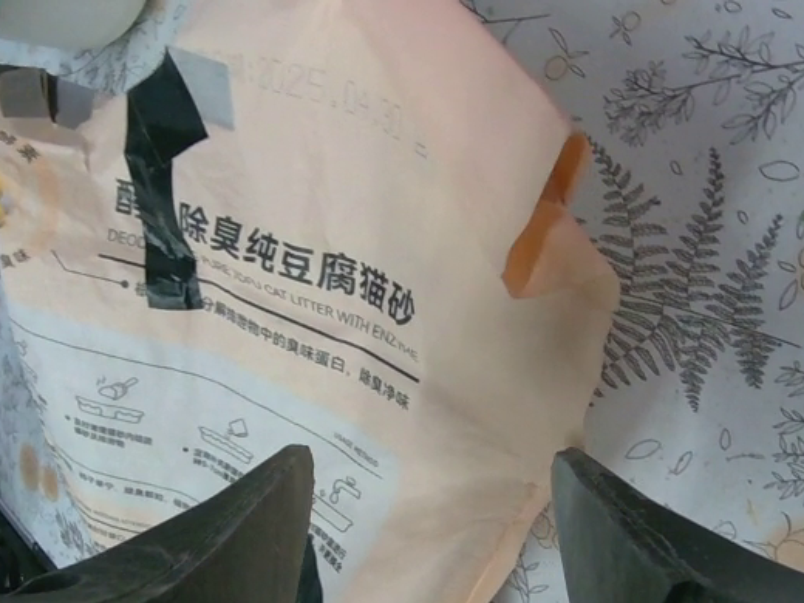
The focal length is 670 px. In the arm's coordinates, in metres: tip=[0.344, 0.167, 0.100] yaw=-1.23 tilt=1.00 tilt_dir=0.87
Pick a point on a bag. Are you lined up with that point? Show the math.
Bag: at (285, 231)
Spot straight below the gripper: (515, 441)
Offset right in the image ≈ -0.058 m
Offset up in the image ≈ 0.058 m
Image right, in the arm's axes = (cos(yaw), sin(yaw)) = (cos(-1.23), sin(-1.23)) = (0.334, -0.942)
Image up, in the arm's axes = (-sin(yaw), cos(yaw)) = (0.942, 0.334)
Move = offset right × image right + offset up × image up = -0.058 × (0.334, -0.942) + 0.058 × (0.942, 0.334) = (0.035, 0.074) m
Goal = tip + move = (0.344, 0.167) + (0.035, 0.074) = (0.379, 0.241) m
Distance to move = √(0.035² + 0.074²) = 0.082 m
Lined up (within 0.02 m)? 0.082 ≥ 0.02, so no
